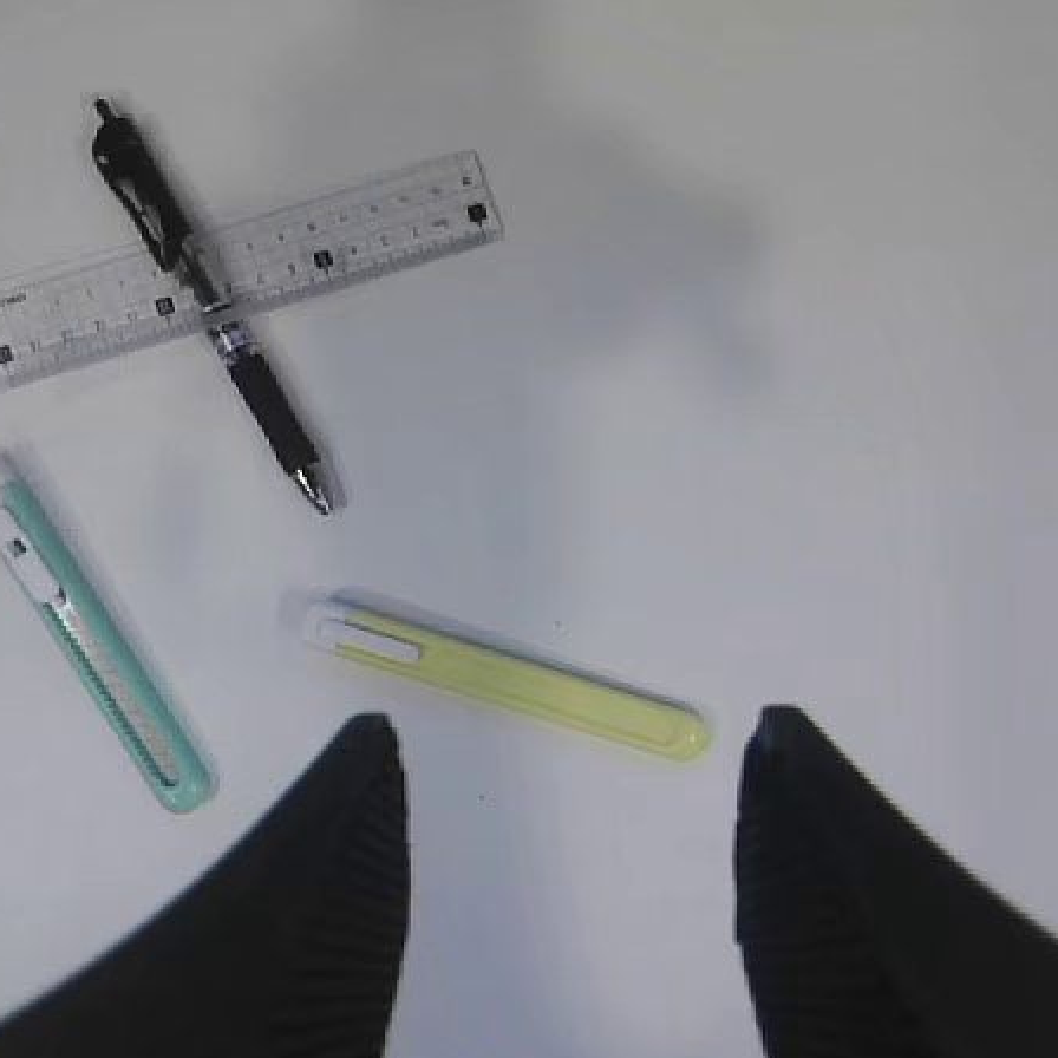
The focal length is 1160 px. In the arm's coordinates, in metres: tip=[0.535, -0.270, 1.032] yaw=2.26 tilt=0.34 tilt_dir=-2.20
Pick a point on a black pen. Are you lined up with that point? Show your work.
Black pen: pixel (123, 157)
Spot straight below the gripper: (618, 509)
Gap right in the picture ≈ -0.153 m
Gap up in the picture ≈ 0.109 m
Picture right, in the arm's axes = (cos(yaw), sin(yaw)) = (cos(2.26), sin(2.26)) = (-0.636, 0.772)
Picture up, in the arm's axes = (-sin(yaw), cos(yaw)) = (-0.772, -0.636)
Move = gap right × picture right + gap up × picture up = -0.153 × (-0.636, 0.772) + 0.109 × (-0.772, -0.636) = (0.013, -0.187) m
New position = tip + move = (0.535, -0.270) + (0.013, -0.187) = (0.548, -0.457) m
Distance to move = √(0.013² + (-0.187)²) = 0.187 m
Lined up (within 0.02 m)? 0.187 ≥ 0.02, so no
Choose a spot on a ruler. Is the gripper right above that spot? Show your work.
Ruler: pixel (86, 310)
Spot straight below the gripper: (618, 509)
Gap right in the picture ≈ -0.163 m
Gap up in the picture ≈ 0.062 m
Picture right, in the arm's axes = (cos(yaw), sin(yaw)) = (cos(2.26), sin(2.26)) = (-0.636, 0.772)
Picture up, in the arm's axes = (-sin(yaw), cos(yaw)) = (-0.772, -0.636)
Move = gap right × picture right + gap up × picture up = -0.163 × (-0.636, 0.772) + 0.062 × (-0.772, -0.636) = (0.056, -0.165) m
New position = tip + move = (0.535, -0.270) + (0.056, -0.165) = (0.591, -0.435) m
Distance to move = √(0.056² + (-0.165)²) = 0.174 m
Lined up (within 0.02 m)? 0.174 ≥ 0.02, so no
